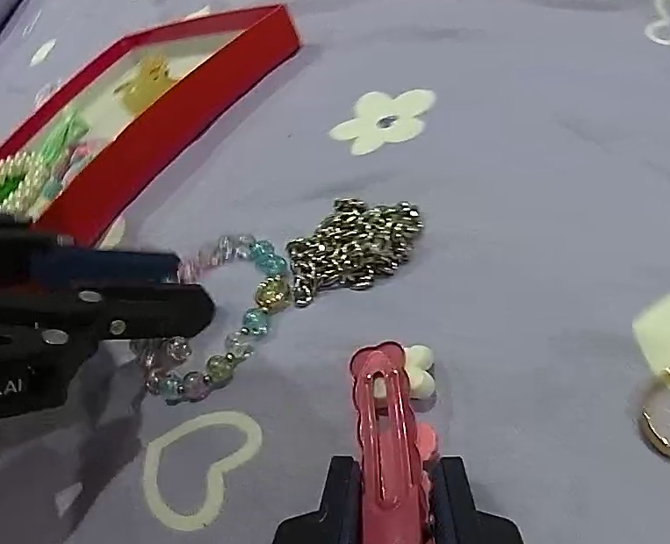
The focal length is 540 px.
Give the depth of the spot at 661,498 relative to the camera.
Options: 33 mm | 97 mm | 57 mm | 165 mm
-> 97 mm
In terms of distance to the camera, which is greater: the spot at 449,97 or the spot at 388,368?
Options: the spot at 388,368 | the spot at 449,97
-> the spot at 449,97
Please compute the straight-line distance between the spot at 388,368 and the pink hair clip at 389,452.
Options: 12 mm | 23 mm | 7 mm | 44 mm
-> 23 mm
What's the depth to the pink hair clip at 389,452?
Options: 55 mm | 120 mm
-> 120 mm
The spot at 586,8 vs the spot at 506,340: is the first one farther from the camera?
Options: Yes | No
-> Yes
